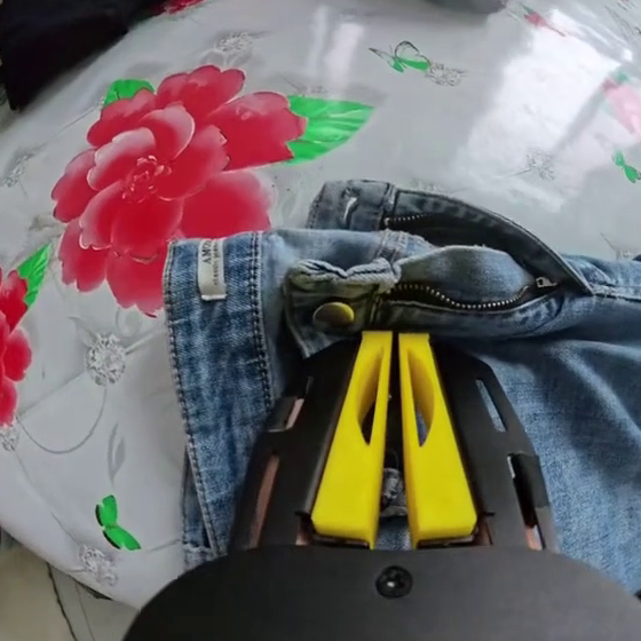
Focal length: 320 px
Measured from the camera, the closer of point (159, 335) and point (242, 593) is point (242, 593).
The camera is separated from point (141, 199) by 21.2 centimeters.
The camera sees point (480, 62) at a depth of 23.7 centimeters.
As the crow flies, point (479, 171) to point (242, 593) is 26.7 centimeters.
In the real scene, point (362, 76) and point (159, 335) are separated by 25.1 centimeters, point to point.
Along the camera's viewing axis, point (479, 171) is 20.9 centimeters out.
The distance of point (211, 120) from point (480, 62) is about 26.1 centimeters.
